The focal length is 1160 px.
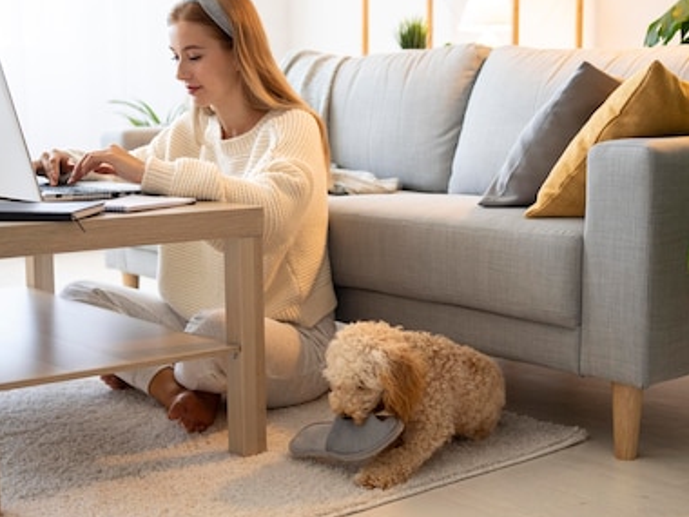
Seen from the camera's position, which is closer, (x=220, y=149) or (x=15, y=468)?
(x=15, y=468)

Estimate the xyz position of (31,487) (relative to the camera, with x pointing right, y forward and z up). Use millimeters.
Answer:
(-515, 1926, -376)

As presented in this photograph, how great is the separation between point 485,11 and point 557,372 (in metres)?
1.88

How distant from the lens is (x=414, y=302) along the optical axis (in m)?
2.49

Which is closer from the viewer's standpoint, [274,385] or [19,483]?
[19,483]

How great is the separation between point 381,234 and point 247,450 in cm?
63

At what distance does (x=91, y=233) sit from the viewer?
1798 millimetres

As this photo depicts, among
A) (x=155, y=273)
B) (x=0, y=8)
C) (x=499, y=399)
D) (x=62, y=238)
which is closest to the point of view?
(x=62, y=238)

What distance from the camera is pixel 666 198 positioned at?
2011mm

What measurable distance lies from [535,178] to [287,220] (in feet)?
1.89

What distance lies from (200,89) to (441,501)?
0.98 meters

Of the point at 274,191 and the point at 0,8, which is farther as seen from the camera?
the point at 0,8

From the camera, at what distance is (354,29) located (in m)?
5.22

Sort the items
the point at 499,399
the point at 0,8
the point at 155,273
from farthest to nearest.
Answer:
the point at 0,8
the point at 155,273
the point at 499,399

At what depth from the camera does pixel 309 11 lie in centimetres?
547

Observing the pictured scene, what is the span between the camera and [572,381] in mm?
2707

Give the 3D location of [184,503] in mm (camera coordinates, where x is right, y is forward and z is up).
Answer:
(-252, 1834, -385)

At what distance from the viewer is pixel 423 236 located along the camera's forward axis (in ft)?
7.87

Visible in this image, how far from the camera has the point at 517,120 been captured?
9.48 ft

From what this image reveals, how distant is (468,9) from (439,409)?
2.61 meters

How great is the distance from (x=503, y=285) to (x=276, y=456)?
0.54m

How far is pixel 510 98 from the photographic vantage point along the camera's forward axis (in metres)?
2.94

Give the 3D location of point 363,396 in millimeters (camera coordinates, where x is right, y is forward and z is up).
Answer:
(31, 1897, -225)
